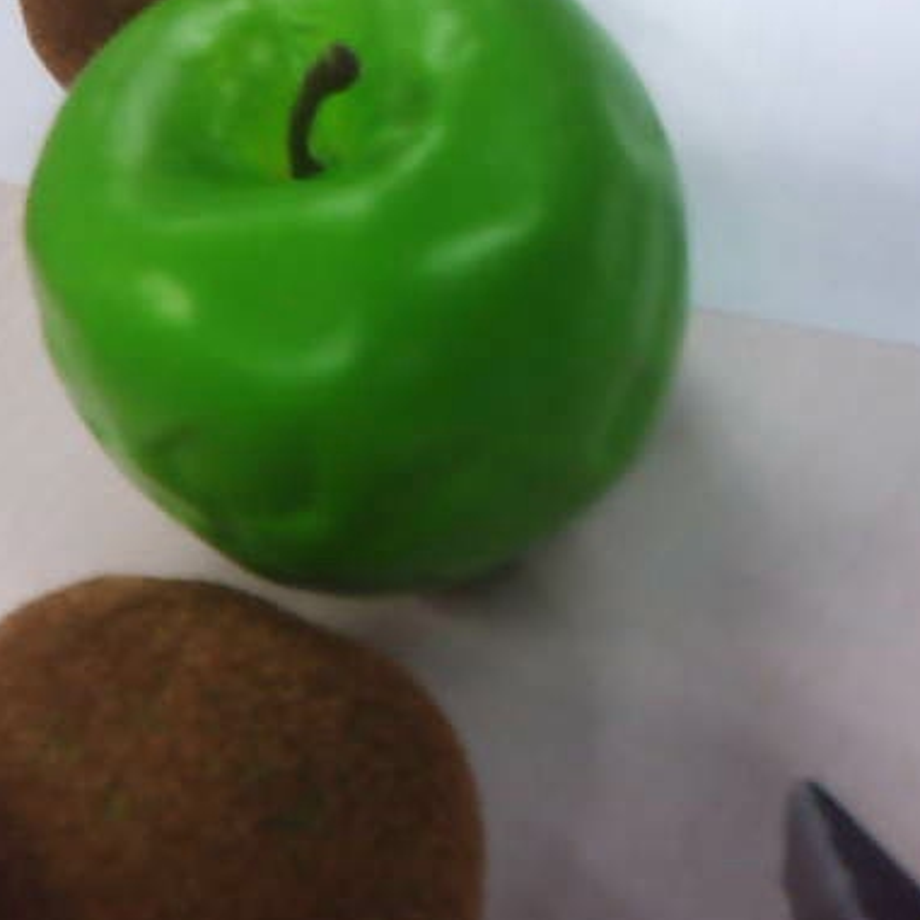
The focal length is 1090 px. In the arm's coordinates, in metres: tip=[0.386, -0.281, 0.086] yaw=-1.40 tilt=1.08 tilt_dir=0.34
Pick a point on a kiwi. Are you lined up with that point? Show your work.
Kiwi: pixel (175, 757)
Where the gripper would land, going straight down: (404, 818)
Error right in the picture: about -0.020 m
Error up in the picture: about 0.004 m
Picture right, in the arm's axes = (cos(yaw), sin(yaw)) = (cos(-1.40), sin(-1.40)) = (0.170, -0.985)
Picture up, in the arm's axes = (-sin(yaw), cos(yaw)) = (0.985, 0.170)
Move = error right * picture right + error up * picture up = -0.020 * (0.170, -0.985) + 0.004 * (0.985, 0.170) = (0.001, 0.020) m
New position = tip + move = (0.386, -0.281) + (0.001, 0.020) = (0.387, -0.261) m
Length of the move = sqrt(0.001^2 + 0.020^2) = 0.02002 m
Lined up (within 0.02 m)? 0.02002 >= 0.02, so no
